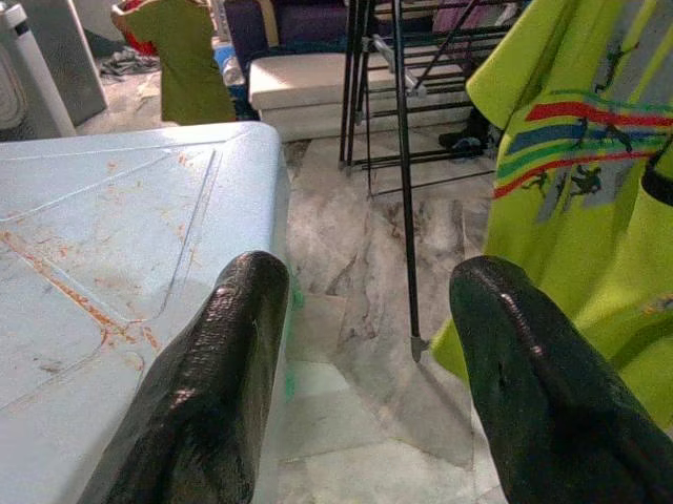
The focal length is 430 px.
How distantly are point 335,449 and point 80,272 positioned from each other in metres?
0.74

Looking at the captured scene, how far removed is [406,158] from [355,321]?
42.2 centimetres

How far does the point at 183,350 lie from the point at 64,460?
0.305 ft

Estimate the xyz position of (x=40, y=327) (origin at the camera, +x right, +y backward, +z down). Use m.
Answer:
(-0.113, -0.159, 0.028)

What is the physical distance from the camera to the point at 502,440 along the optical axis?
0.242 ft

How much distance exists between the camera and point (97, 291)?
0.560 feet

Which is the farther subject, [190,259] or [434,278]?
[434,278]

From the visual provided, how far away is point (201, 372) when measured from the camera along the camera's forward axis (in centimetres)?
6.0

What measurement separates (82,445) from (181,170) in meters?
0.15

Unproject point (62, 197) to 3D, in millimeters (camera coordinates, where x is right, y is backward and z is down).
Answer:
(-144, -219, -28)

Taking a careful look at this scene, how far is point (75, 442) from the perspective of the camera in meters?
0.13

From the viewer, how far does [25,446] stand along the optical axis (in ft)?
0.41

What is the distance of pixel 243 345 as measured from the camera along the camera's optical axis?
6.6 centimetres

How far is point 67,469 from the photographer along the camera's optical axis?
12.0 cm

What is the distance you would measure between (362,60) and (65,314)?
104.4 cm

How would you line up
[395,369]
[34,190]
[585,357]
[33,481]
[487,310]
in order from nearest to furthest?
1. [585,357]
2. [487,310]
3. [33,481]
4. [34,190]
5. [395,369]

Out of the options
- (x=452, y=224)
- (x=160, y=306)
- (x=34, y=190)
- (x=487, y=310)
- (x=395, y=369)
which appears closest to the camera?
(x=487, y=310)

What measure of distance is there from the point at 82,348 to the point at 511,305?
146mm

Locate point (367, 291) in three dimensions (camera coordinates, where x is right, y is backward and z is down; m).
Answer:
(0.066, -1.093, 0.101)

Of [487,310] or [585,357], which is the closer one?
[585,357]

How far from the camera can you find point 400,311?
3.431ft

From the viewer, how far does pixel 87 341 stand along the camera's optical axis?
153 millimetres

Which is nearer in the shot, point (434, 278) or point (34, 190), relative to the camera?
point (34, 190)
